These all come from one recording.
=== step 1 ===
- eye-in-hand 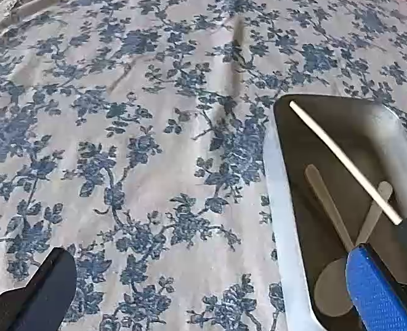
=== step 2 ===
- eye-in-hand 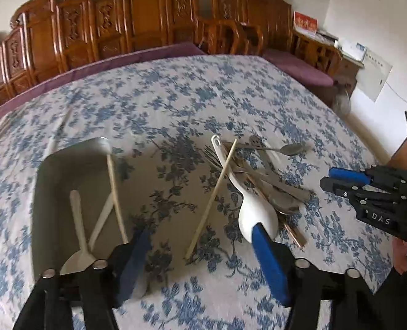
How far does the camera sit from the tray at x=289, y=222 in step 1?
24.0cm
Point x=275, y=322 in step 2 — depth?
14.4cm
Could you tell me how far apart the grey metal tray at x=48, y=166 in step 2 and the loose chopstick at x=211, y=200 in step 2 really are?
24.3cm
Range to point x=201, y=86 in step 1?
40.0cm
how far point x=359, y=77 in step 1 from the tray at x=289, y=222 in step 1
28.4cm
